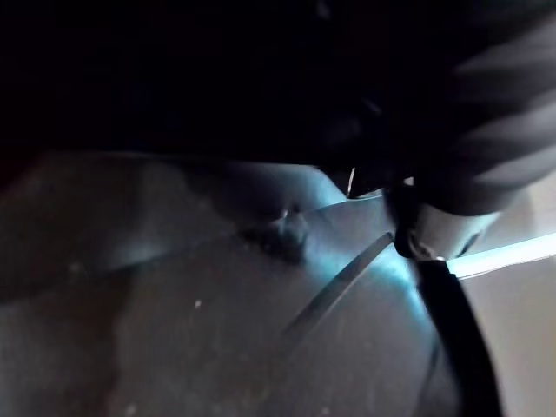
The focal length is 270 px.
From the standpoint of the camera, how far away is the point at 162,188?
7.3 cm

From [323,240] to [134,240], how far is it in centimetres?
7.1

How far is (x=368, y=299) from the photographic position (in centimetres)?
12.7

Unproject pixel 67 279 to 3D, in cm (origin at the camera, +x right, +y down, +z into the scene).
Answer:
(-4.3, 1.1, 5.3)

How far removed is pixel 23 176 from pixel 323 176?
90 mm

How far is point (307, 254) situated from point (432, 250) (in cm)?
4.2

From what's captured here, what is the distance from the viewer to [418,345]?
0.17m

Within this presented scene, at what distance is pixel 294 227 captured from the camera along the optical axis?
104 millimetres

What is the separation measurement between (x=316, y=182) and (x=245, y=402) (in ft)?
0.26

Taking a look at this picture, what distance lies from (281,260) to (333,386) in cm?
4.8

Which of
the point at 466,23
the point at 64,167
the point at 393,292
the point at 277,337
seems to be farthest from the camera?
the point at 393,292

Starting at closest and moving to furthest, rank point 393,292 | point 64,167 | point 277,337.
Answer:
point 64,167, point 277,337, point 393,292

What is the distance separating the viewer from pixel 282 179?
0.10 metres

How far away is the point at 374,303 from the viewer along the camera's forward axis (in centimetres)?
13.2

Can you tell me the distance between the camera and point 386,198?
0.10 m

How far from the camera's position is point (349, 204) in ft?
0.41

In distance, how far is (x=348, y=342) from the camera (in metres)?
0.11

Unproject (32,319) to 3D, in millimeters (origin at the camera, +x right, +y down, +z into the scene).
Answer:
(-45, 17, 48)

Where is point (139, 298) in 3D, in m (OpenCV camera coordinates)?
(-0.033, 0.017, 0.061)

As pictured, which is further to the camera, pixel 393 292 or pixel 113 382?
pixel 393 292

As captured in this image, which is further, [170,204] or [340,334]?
[340,334]

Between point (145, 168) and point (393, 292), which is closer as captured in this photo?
point (145, 168)

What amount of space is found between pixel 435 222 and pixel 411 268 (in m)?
0.11
